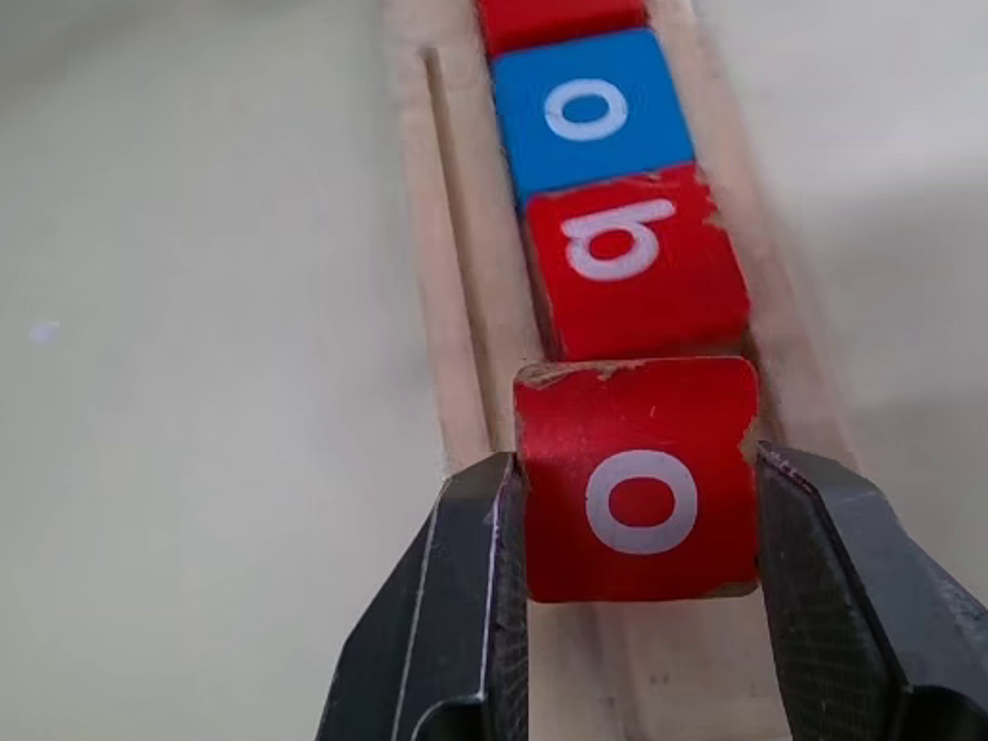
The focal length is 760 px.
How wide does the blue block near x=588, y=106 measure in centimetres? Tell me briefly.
About 3.1 centimetres.
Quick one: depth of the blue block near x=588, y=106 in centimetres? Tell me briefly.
It's roughly 13.0 centimetres from the lens.
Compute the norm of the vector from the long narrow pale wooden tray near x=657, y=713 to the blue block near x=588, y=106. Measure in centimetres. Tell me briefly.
Approximately 9.9 centimetres.
